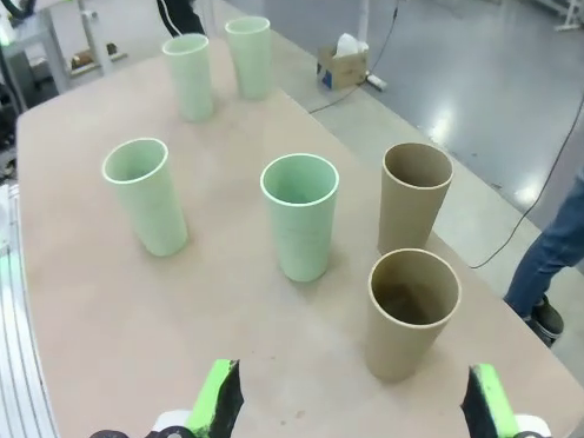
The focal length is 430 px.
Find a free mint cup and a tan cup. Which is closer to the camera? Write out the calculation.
Free mint cup: pixel (299, 183), depth ≈ 53.9 cm
Tan cup: pixel (415, 289), depth ≈ 44.6 cm
Compare the depths: 44.6 < 53.9
Closer: tan cup
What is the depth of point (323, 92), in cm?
248.0
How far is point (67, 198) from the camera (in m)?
0.769
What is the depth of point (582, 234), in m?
0.942
